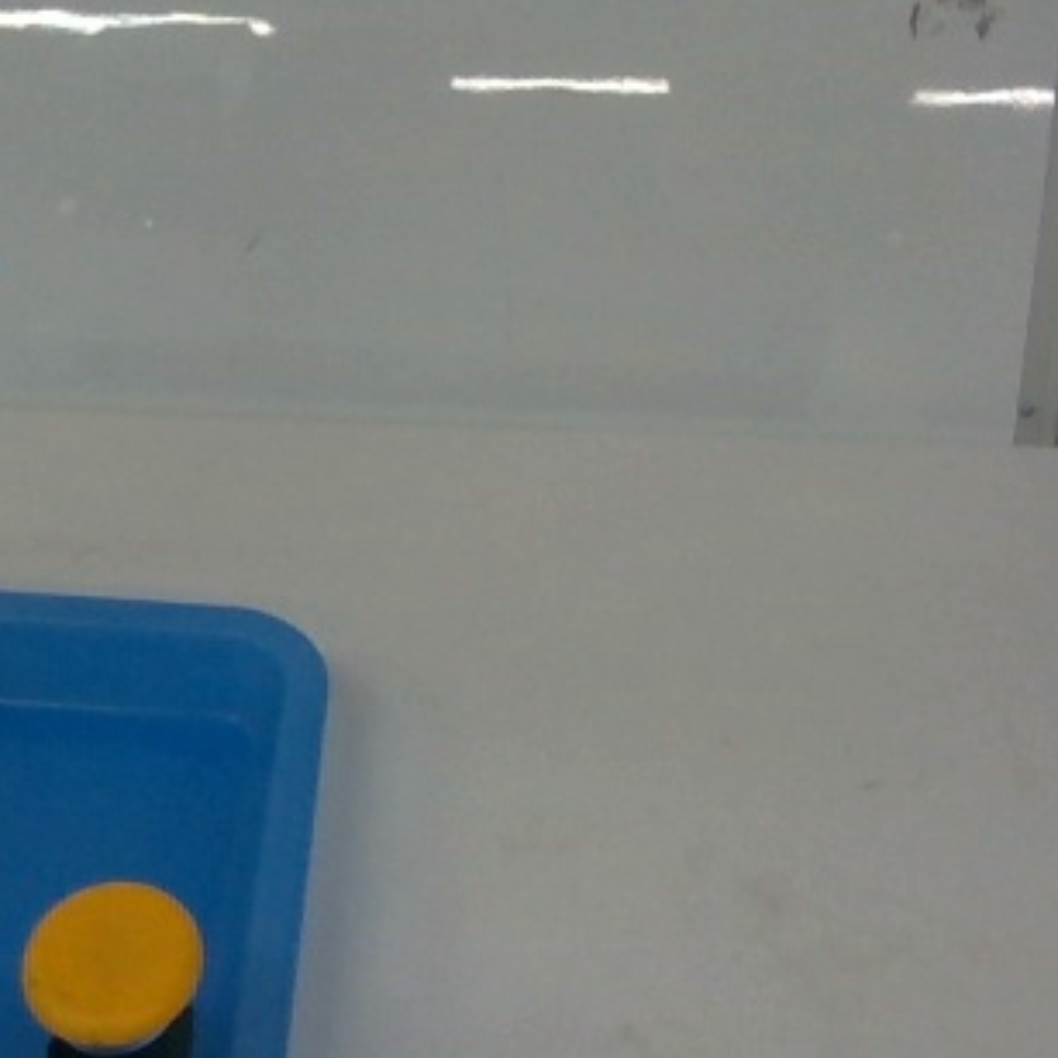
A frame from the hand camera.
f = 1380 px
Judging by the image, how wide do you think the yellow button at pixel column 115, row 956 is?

I'd estimate 3.6 cm.

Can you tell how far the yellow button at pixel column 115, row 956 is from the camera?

29.3 cm, roughly.

